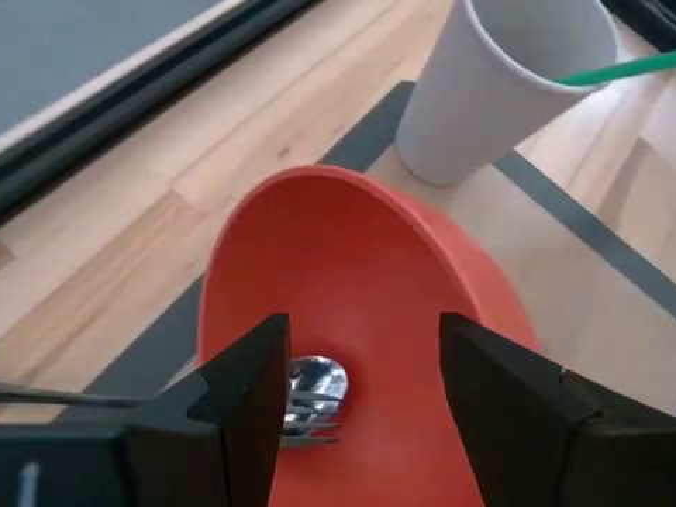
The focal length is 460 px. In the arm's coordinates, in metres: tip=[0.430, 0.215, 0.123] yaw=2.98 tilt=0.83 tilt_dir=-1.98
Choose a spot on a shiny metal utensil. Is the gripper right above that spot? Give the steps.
Shiny metal utensil: at (316, 383)
Spot straight below the gripper: (294, 397)
Error right in the picture ~ 0.008 m
Error up in the picture ~ 0.005 m
Picture right, in the arm's axes = (cos(yaw), sin(yaw)) = (cos(2.98), sin(2.98)) = (-0.987, 0.161)
Picture up, in the arm's axes = (-sin(yaw), cos(yaw)) = (-0.161, -0.987)
Move = error right * picture right + error up * picture up = 0.008 * (-0.987, 0.161) + 0.005 * (-0.161, -0.987) = (-0.009, -0.004) m
New position = tip + move = (0.430, 0.215) + (-0.009, -0.004) = (0.421, 0.211) m
Distance to move = sqrt((-0.009)**2 + (-0.004)**2) = 0.010 m
Lined up (within 0.02 m)? 0.010 < 0.02, so yes
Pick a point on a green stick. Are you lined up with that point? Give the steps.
Green stick: at (661, 59)
Spot straight below the gripper: (294, 397)
Error right in the picture ~ 0.118 m
Error up in the picture ~ 0.113 m
Picture right, in the arm's axes = (cos(yaw), sin(yaw)) = (cos(2.98), sin(2.98)) = (-0.987, 0.161)
Picture up, in the arm's axes = (-sin(yaw), cos(yaw)) = (-0.161, -0.987)
Move = error right * picture right + error up * picture up = 0.118 * (-0.987, 0.161) + 0.113 * (-0.161, -0.987) = (-0.135, -0.093) m
New position = tip + move = (0.430, 0.215) + (-0.135, -0.093) = (0.295, 0.122) m
Distance to move = sqrt((-0.135)**2 + (-0.093)**2) = 0.164 m
Lined up (within 0.02 m)? 0.164 >= 0.02, so no
